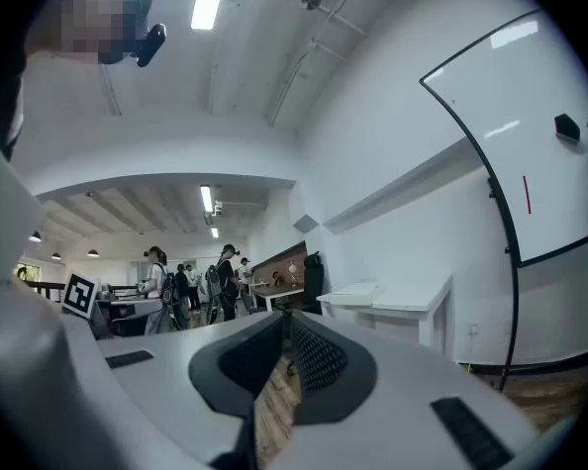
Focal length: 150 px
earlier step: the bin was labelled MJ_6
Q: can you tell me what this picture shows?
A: a fisheye view past a gripper's dark jaws into a white-walled room with a whiteboard, tables and several people standing in the background.
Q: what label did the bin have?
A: the bin was labelled MJ_6.
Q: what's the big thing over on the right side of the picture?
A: it's a whiteboard with a black frame.
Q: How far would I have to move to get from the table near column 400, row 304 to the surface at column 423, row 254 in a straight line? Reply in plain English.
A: Best guess: 625 mm.
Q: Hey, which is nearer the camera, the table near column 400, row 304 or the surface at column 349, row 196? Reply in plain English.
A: The closer one is the table near column 400, row 304.
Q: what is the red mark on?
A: the whiteboard
